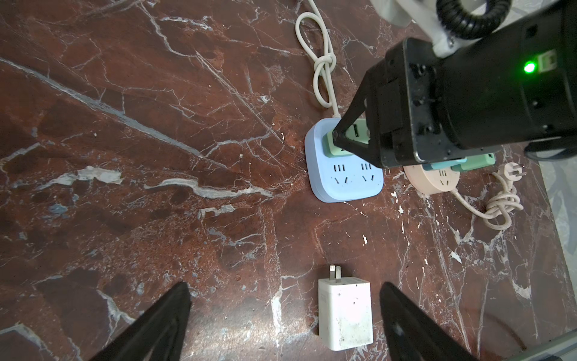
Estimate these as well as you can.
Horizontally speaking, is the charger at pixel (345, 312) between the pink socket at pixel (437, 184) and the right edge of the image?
no
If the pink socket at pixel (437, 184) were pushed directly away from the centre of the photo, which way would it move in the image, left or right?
right
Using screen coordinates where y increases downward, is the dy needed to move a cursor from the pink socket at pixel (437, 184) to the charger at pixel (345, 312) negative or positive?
positive
